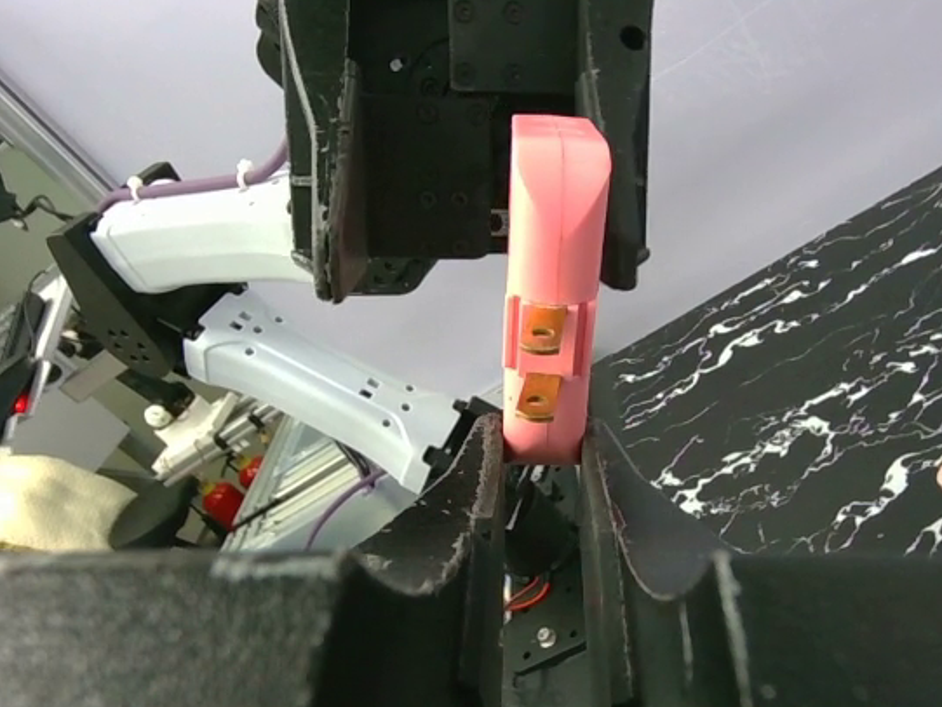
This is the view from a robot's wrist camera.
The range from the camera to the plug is 11.1 centimetres.
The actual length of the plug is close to 6.4 centimetres.
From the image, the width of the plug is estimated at 1.5 centimetres.
